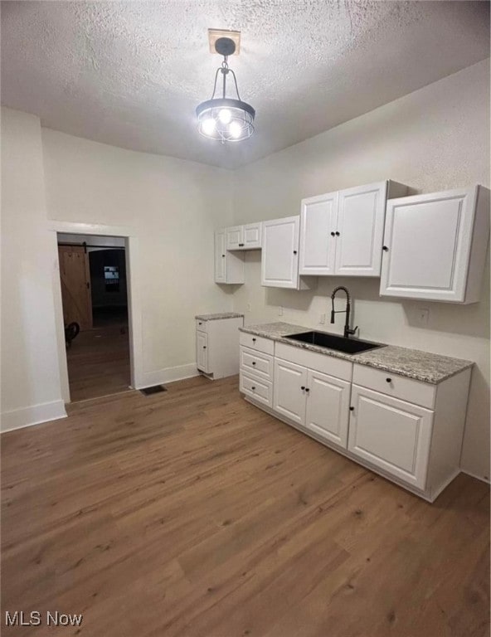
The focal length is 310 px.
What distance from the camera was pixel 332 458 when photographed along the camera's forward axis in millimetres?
2525

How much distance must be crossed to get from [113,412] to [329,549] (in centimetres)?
250

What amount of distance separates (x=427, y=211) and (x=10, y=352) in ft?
12.3

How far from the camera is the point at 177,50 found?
2.00m

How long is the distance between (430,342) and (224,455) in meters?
1.92

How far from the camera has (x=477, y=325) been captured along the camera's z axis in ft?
7.29

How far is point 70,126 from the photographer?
308 centimetres

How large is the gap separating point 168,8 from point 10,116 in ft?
6.45

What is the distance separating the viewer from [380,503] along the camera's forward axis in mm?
2043

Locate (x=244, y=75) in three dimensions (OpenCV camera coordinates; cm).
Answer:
(-1, -178, 226)

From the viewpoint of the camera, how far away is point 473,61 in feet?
6.93

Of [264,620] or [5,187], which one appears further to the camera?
[5,187]

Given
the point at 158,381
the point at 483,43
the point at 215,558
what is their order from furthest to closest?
the point at 158,381, the point at 483,43, the point at 215,558

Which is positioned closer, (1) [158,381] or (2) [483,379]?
(2) [483,379]

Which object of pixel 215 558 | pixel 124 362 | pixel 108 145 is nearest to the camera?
pixel 215 558

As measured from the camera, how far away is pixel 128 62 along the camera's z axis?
212 cm

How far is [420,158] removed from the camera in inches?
97.0

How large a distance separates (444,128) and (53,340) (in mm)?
3925

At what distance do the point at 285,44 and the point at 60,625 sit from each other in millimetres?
3312

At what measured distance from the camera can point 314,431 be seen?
107 inches

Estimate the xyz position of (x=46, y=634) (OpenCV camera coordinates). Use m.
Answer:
(-0.84, 1.33, 1.30)

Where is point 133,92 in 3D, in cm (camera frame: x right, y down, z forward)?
(-90, -182, 247)

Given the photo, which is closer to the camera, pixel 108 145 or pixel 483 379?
pixel 483 379
